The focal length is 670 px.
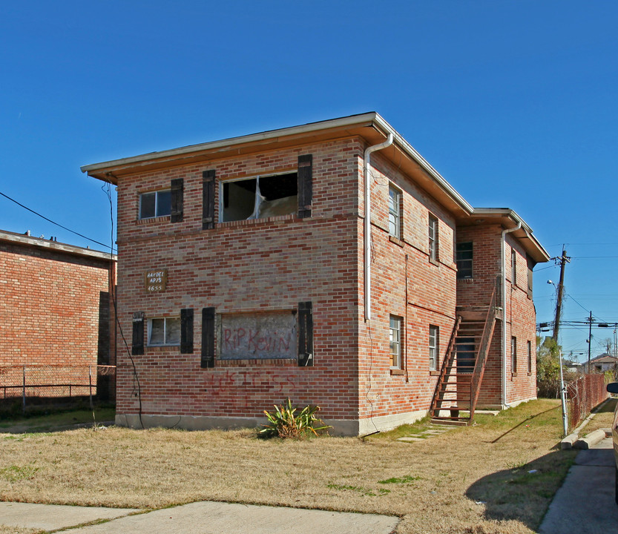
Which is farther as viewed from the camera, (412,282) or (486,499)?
(412,282)

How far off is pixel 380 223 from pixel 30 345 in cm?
1227

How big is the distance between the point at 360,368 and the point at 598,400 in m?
14.7

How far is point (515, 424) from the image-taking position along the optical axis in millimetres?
16344

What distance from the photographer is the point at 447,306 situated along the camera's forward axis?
1994 centimetres

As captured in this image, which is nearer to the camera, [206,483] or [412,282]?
[206,483]

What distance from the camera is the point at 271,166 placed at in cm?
1529

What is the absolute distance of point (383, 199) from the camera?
15.6 m

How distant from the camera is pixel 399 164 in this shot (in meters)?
16.3

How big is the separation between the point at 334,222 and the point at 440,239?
6064 mm

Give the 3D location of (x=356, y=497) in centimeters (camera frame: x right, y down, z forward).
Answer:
(56, 272, 795)

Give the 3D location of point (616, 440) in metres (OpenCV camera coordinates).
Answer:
(3.43, 1.93, 7.49)

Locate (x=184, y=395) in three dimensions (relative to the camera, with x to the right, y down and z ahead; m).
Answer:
(-2.88, 2.98, 15.57)

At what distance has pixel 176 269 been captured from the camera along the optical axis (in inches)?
631

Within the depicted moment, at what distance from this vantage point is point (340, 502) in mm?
7621

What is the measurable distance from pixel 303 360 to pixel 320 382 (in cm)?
60

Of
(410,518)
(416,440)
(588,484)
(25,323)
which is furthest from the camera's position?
(25,323)

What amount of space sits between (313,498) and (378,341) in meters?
7.15

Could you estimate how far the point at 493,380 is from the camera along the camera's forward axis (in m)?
21.3

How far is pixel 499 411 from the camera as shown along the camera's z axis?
20219mm

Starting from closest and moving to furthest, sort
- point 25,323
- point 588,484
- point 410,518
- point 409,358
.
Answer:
point 410,518 < point 588,484 < point 409,358 < point 25,323

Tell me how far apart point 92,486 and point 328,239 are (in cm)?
733

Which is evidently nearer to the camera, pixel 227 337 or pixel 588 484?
pixel 588 484
